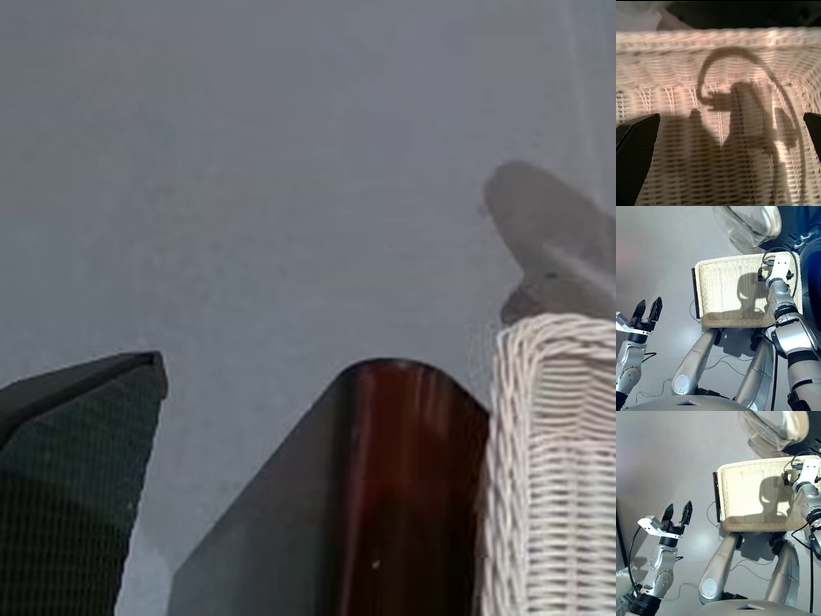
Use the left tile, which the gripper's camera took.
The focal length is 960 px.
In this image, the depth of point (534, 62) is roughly 41.8 in.
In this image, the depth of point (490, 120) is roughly 39.5 in.
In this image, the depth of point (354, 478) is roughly 15.8 in.
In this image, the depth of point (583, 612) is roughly 15.4 in.
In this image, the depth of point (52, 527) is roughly 3.5 in.
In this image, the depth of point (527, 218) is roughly 37.0 in.
